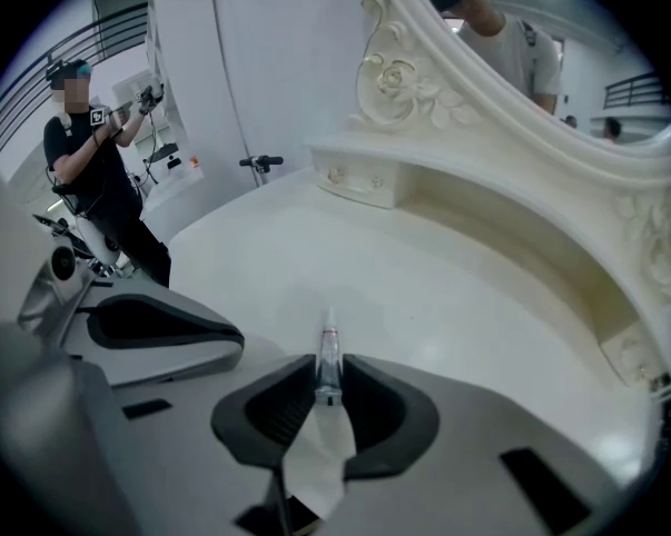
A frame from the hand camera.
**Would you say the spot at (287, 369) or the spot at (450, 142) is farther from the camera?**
the spot at (450, 142)

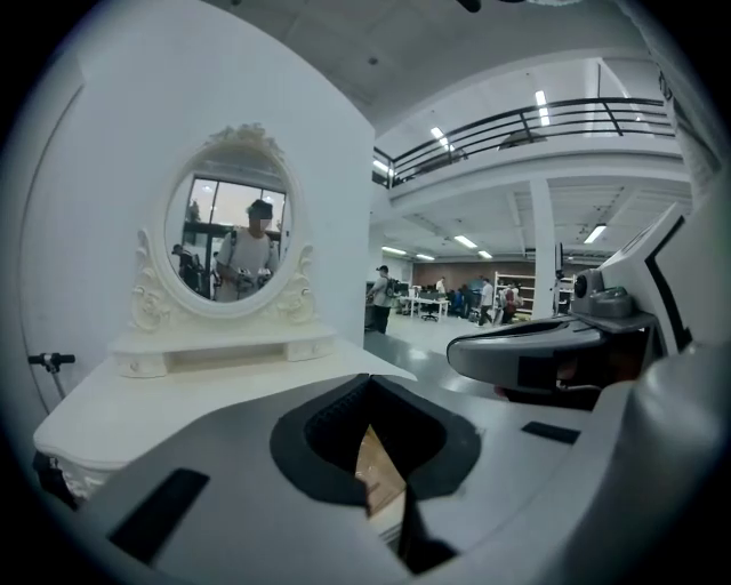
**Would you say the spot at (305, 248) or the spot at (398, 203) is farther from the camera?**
the spot at (398, 203)

